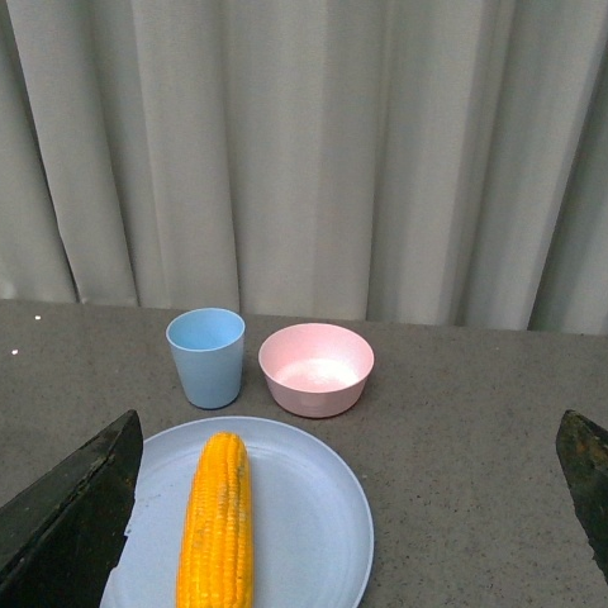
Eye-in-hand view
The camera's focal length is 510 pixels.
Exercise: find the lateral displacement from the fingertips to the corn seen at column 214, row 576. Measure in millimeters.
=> 58 left
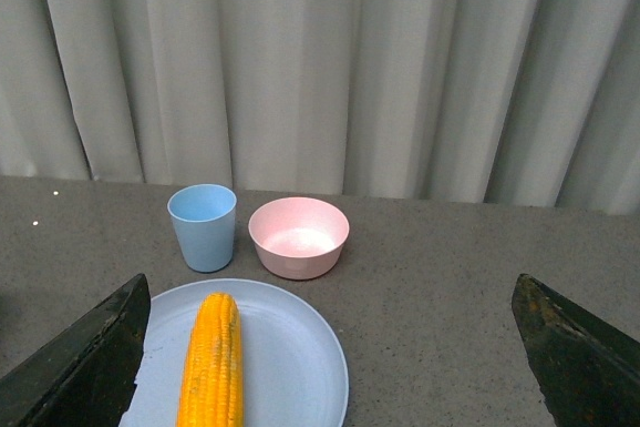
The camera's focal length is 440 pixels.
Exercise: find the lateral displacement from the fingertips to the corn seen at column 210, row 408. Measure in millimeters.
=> 61 left
